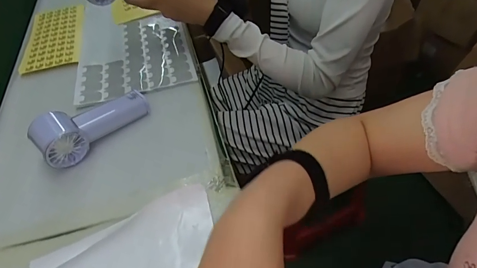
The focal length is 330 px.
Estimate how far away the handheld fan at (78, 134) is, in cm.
46.4
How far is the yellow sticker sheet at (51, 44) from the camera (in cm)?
67.5
